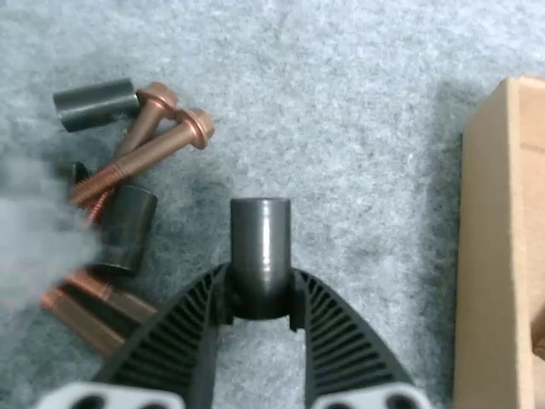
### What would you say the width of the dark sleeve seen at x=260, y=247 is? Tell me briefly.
To fit around the dark sleeve seen at x=260, y=247, the fingers should spread 18 millimeters.

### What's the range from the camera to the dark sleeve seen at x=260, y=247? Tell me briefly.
Measured from the camera, the dark sleeve seen at x=260, y=247 is 114 millimeters away.

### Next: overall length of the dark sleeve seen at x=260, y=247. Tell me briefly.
The longest visible dimension of the dark sleeve seen at x=260, y=247 is 36 millimeters.

